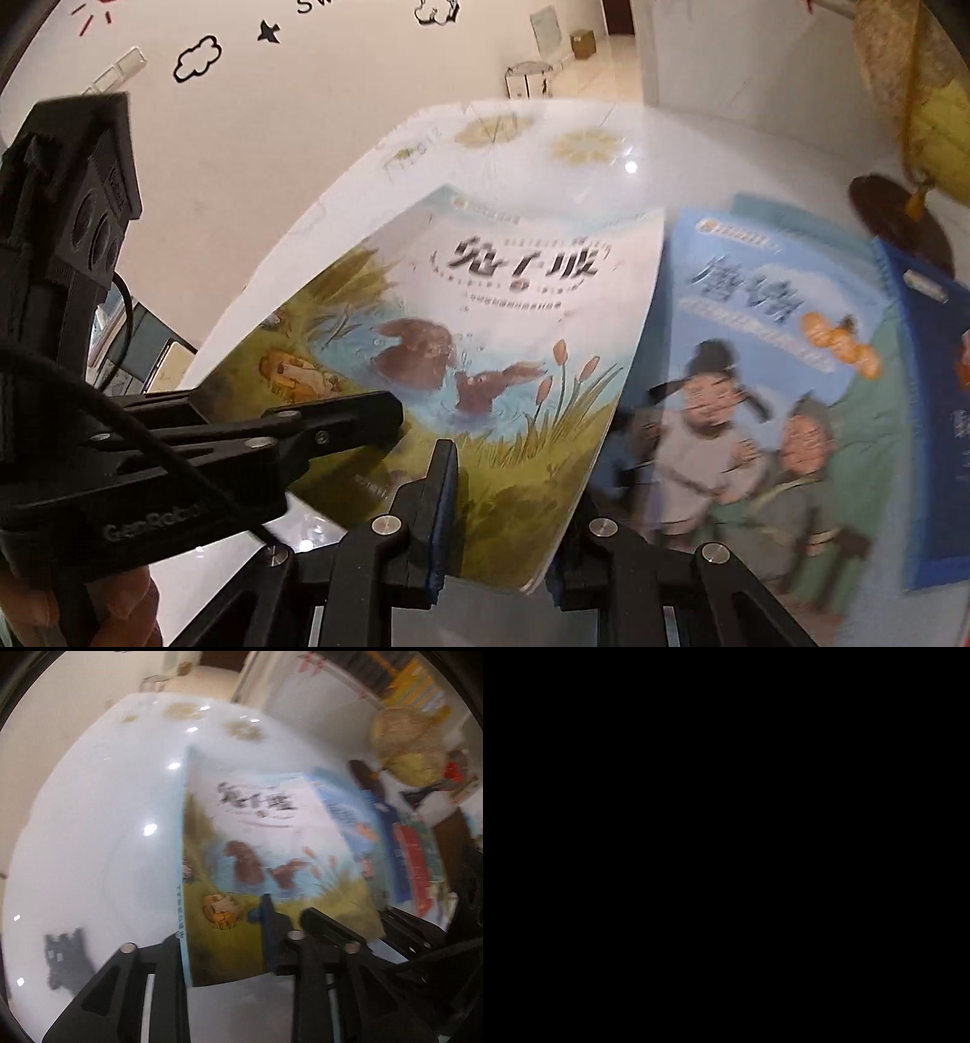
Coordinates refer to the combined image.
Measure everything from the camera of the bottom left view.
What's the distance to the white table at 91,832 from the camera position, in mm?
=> 146mm
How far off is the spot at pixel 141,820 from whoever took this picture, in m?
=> 0.169m
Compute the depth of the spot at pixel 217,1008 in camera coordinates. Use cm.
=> 12.1cm
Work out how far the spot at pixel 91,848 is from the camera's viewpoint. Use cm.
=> 14.1cm
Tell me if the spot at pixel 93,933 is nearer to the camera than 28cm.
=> yes
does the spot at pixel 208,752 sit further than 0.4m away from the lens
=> no
